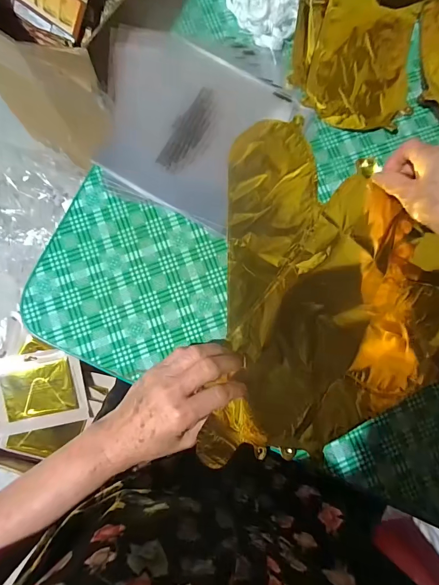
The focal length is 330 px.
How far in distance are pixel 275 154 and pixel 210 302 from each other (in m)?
0.197

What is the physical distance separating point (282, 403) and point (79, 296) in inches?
9.97

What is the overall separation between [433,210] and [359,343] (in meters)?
0.156

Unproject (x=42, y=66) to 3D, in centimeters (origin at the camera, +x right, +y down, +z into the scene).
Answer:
(-33.7, -42.8, 61.7)

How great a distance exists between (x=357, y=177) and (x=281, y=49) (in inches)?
7.60

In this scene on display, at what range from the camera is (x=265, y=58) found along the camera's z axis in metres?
0.429

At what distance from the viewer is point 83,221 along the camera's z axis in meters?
0.378

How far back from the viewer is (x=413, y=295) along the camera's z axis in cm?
40.8

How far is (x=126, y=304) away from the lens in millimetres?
368

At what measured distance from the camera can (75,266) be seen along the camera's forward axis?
370mm

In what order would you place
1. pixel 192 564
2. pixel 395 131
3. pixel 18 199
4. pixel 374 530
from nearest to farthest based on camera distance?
pixel 192 564
pixel 374 530
pixel 395 131
pixel 18 199

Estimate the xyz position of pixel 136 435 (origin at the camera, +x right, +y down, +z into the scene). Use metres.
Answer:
(-0.079, 0.134, 0.309)

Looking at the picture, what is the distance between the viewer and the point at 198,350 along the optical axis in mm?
328

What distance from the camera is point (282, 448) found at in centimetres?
35.6

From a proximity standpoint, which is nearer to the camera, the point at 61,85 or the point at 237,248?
the point at 237,248

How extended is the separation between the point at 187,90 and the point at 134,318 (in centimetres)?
28.4

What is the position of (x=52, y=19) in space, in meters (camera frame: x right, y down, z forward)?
(-0.408, -0.663, 0.794)

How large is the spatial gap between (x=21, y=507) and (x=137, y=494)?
10.4 centimetres

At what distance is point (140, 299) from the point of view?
14.61 inches

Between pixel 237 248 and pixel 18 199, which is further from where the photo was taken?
pixel 18 199

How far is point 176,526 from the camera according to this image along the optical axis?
0.270 meters

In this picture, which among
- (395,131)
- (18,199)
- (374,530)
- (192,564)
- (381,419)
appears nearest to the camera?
(192,564)

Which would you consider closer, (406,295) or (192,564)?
(192,564)
